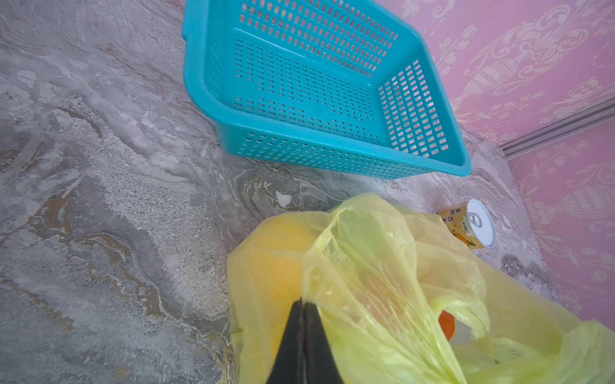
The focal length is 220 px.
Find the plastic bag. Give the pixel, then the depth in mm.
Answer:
(366,282), 110 mm

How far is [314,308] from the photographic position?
8.0cm

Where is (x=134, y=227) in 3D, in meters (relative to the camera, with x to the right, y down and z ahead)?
(-0.149, 0.032, 0.188)

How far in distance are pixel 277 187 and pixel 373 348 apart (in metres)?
0.20

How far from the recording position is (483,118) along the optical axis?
0.62m

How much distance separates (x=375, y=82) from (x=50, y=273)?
48.9 cm

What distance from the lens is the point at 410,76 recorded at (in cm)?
37.7

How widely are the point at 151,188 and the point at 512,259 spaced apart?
0.69 metres

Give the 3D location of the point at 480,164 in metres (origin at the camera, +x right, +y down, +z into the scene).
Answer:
(0.466, -0.060, 0.572)

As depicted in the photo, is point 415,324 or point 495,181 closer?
point 415,324

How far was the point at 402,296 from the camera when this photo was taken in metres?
0.11

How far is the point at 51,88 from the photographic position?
0.19 meters

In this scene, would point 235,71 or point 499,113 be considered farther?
point 499,113

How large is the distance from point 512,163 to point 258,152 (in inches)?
34.49

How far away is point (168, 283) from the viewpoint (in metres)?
0.19

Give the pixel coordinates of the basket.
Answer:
(332,156)

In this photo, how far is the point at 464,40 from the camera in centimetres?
43.1

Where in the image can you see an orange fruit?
[446,324]

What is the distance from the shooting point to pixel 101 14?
0.775ft

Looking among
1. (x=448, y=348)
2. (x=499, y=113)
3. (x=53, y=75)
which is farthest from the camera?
(x=499, y=113)
